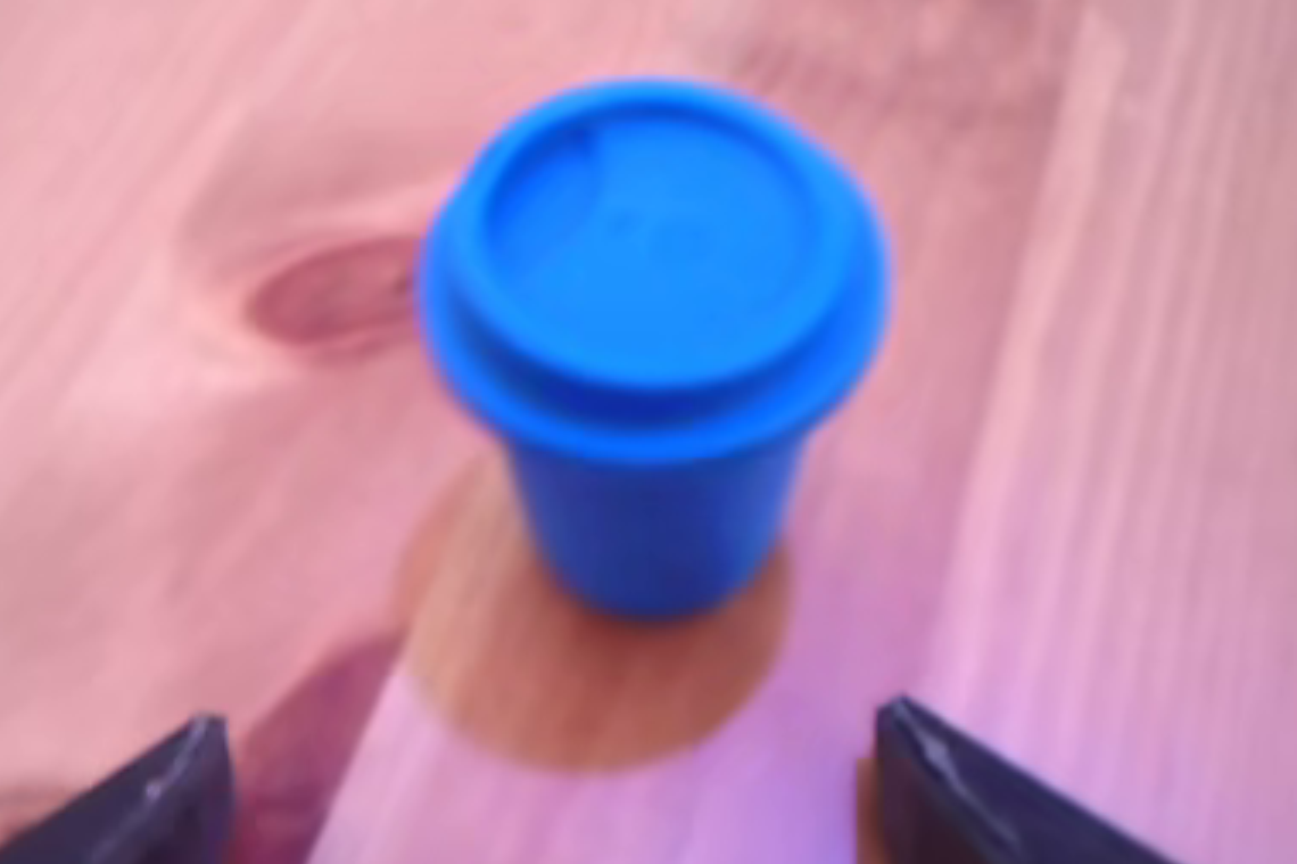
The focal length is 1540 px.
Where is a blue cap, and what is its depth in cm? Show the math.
Location: (653, 268)
Opposite edges: (421, 271), (885, 271)
Apparent span = 885 - 421 = 464 px
Physical span ≈ 3.6 cm
Distance from the camera = focal length · physical span / apparent span = 1540 · 3.6 / 464 = 11.9 cm
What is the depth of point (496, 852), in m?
0.135
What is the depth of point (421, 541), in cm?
15.3
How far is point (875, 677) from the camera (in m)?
0.140
